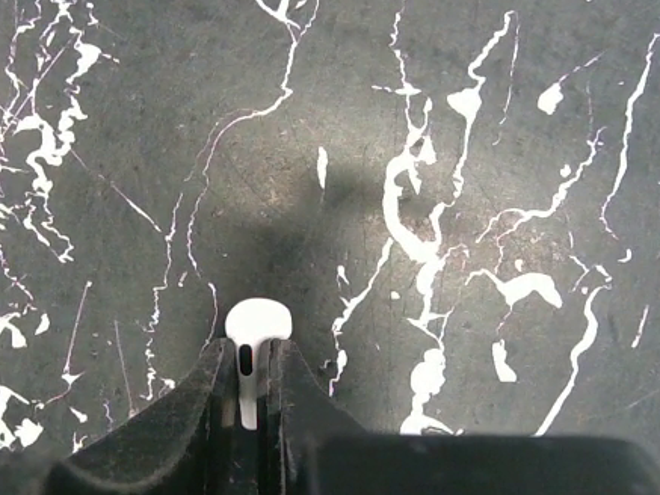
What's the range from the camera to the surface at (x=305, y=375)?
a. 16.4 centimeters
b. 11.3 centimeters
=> b.
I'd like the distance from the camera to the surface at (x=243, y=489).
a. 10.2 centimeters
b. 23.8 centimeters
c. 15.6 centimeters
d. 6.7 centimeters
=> c.
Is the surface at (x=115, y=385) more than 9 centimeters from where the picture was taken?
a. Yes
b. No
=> a.
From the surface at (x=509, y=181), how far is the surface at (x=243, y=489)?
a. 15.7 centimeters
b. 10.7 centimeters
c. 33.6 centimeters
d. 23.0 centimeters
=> b.
